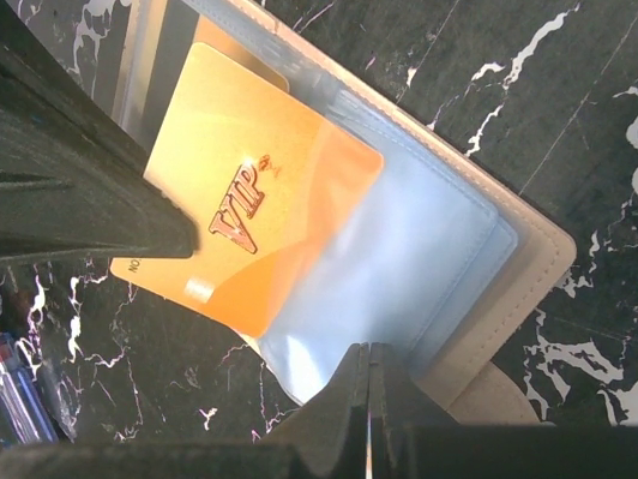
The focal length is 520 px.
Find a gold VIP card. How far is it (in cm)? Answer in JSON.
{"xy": [258, 167], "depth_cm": 14.3}
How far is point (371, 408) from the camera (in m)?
0.10
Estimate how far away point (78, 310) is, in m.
0.26
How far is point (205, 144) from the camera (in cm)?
14.0
